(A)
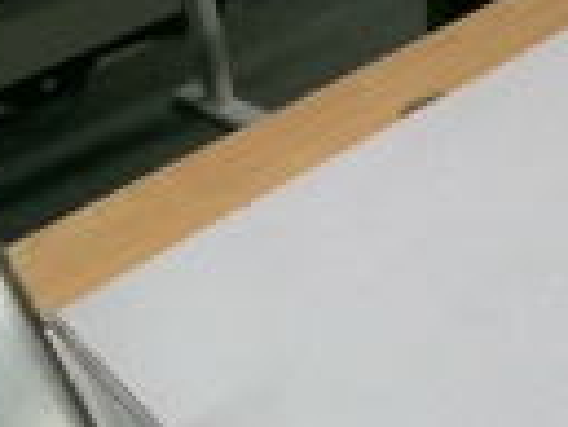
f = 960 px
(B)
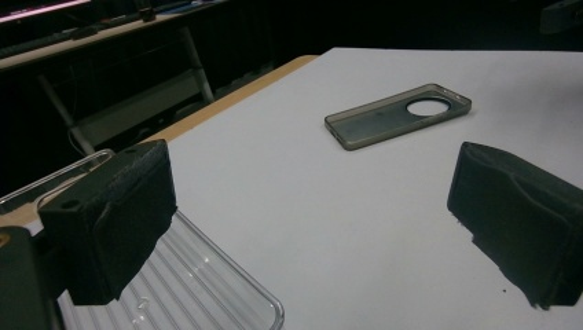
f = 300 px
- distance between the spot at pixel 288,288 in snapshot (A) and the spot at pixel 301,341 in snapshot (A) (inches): 1.3
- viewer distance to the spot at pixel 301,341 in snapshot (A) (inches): 14.3
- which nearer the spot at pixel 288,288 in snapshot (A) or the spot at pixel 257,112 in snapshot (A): spot at pixel 288,288 in snapshot (A)
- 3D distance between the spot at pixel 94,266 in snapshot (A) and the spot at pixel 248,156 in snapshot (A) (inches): 4.6
